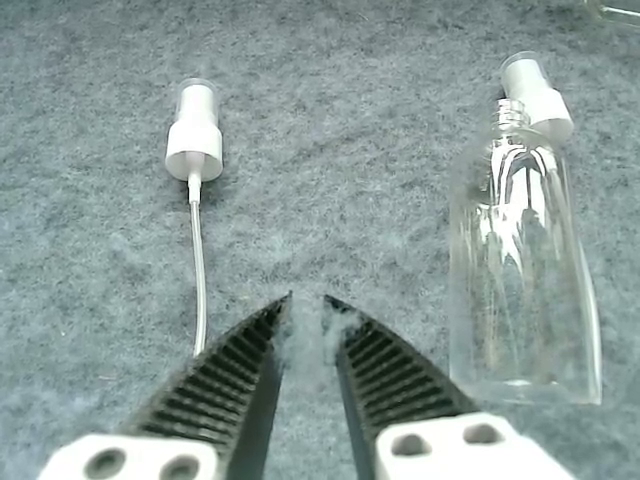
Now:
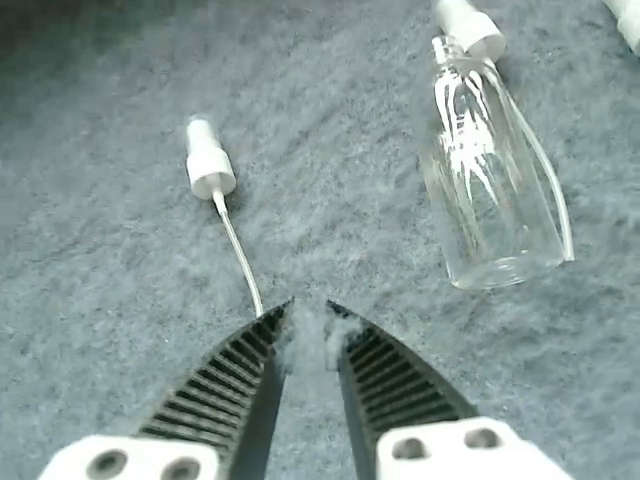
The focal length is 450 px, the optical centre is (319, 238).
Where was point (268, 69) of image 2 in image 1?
[299, 62]
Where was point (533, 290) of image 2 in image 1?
[531, 417]
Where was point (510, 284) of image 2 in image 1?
[508, 402]
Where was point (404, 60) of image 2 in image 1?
[453, 109]
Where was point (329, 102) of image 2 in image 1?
[359, 123]
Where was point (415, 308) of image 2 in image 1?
hidden
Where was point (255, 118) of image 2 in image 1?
[267, 108]
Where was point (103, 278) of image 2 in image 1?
[8, 227]
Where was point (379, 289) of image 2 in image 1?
hidden
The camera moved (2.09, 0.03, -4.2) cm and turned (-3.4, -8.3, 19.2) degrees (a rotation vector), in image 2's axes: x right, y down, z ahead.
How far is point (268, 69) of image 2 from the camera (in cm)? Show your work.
Same point in image 1: (299, 62)
Lens distortion: small
With the camera's turn undone = (299, 62) rotated by (3.4, 8.3, -19.2) degrees = (301, 38)
Shift in x = 301 - 268 = 33 px
Pixels from centre = 301 - 319 = -18 px
Depth = (focal length * move right - pixels from centre * move ahead) / shift = (450 * 2.09 - (-18) * (-4.2)) / 33 = (940.5 - 75.6) / 33 = 864.9 / 33 = 26.2 cm
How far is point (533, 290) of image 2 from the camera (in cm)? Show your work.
Same point in image 1: (531, 417)
Lens distortion: small
With the camera's turn undone = (531, 417) rotated by (3.4, 8.3, -19.2) degrees = (660, 306)
Shift in x = 660 - 533 = 127 px
Pixels from centre = 660 - 319 = 341 px
Depth = (focal length * move right - pixels from centre * move ahead) / shift = (450 * 2.09 - 341 * (-4.2)) / 127 = (940.5 - (-1432.2)) / 127 = 2372.7 / 127 = 18.7 cm
